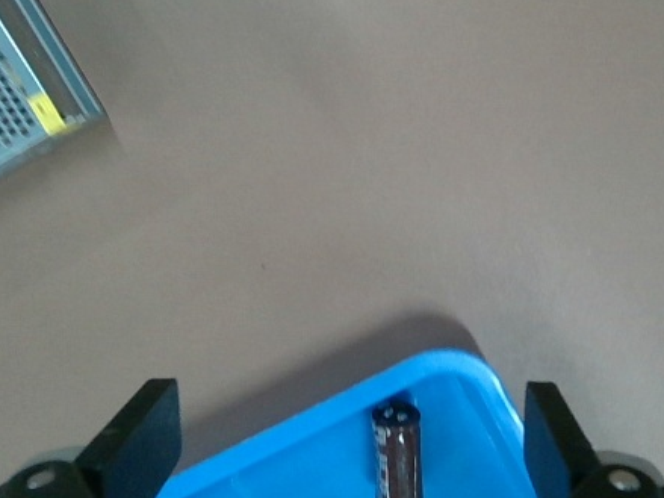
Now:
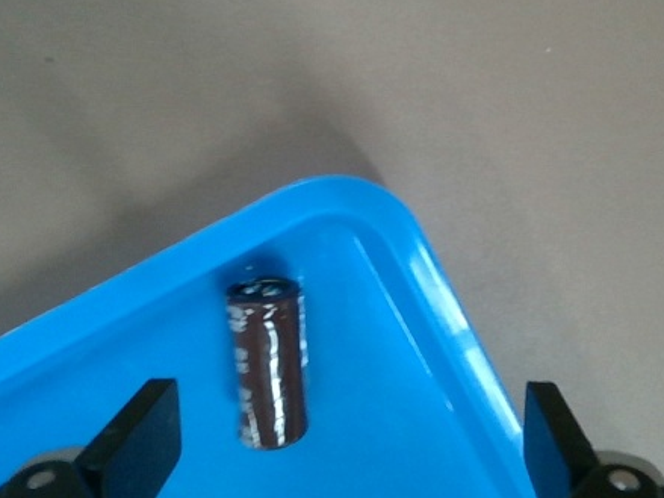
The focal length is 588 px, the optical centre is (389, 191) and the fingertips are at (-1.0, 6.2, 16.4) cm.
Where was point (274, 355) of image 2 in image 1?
[404, 459]
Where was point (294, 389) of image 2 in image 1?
[416, 481]
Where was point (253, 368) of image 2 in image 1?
[390, 467]
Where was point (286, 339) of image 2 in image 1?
[412, 449]
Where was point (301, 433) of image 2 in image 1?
out of view
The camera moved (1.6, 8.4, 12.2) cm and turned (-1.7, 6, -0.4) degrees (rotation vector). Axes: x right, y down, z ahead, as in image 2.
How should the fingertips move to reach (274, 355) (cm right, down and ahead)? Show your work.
Match in image 1: (404, 459)
Lens distortion: small
Without the rotation = (404, 459) rotated by (1.7, -6, 0.4) degrees = (341, 439)
Shift in y = 439 - 355 = 84 px
Pixels from centre = 439 - 191 = 248 px
Depth = (focal length × move down - pixels from centre × move ahead) / shift = (588 × 8.4 - 248 × 12.2) / 84 = (4939.2 - 3025.6) / 84 = 1913.6 / 84 = 22.8 cm
Right of the camera = (x - centre x) × depth / focal length = (274 - 389) × 22.8 / 588 = -4.5 cm
Down from the camera = (y - centre y) × depth / focal length = (355 - 191) × 22.8 / 588 = 6.4 cm
From the fingertips = (right, down, depth) - fingertips = (-4.5, 6.4, 22.8) - (-1.0, 6.2, 16.4) = (-3.5, 0.2, 6.4) cm
Would closing now pinch that exact spot? no
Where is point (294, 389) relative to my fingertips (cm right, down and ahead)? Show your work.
Match in image 1: (416, 481)
Lens distortion: small
Without the rotation = (416, 481) rotated by (1.7, -6, 0.4) degrees = (352, 460)
Shift in y = 460 - 389 = 71 px
Pixels from centre = 460 - 191 = 269 px
Depth = (focal length × move down - pixels from centre × move ahead) / shift = (588 × 8.4 - 269 × 12.2) / 71 = (4939.2 - 3281.8) / 71 = 1657.4 / 71 = 23.3 cm
Right of the camera = (x - centre x) × depth / focal length = (294 - 389) × 23.3 / 588 = -3.8 cm
Down from the camera = (y - centre y) × depth / focal length = (389 - 191) × 23.3 / 588 = 7.8 cm
From the fingertips = (right, down, depth) - fingertips = (-3.8, 7.8, 23.3) - (-1.0, 6.2, 16.4) = (-2.8, 1.6, 6.9) cm
Would closing now pinch that exact spot? no
